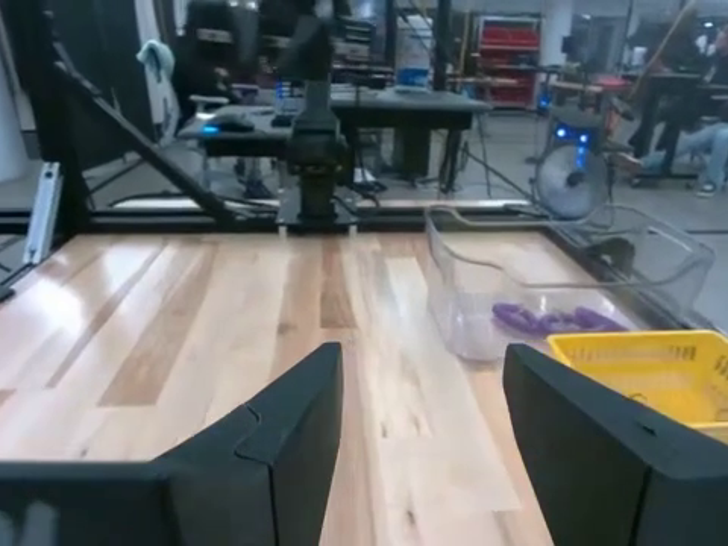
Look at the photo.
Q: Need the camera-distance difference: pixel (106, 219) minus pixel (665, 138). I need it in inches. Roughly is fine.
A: -126
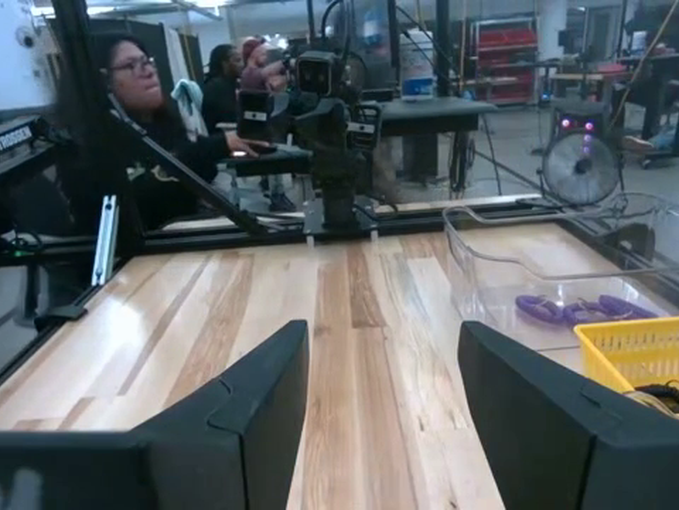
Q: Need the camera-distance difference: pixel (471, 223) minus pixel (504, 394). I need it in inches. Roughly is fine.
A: 27
